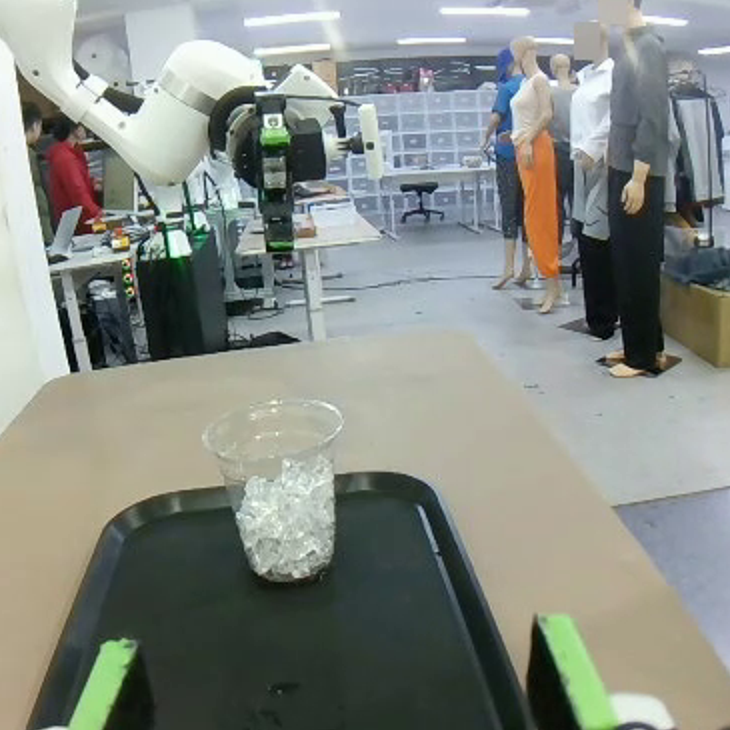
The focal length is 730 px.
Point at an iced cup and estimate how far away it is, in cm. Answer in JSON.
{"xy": [283, 491], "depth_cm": 42.7}
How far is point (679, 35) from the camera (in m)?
5.175
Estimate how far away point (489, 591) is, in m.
0.422
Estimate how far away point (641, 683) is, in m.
0.324
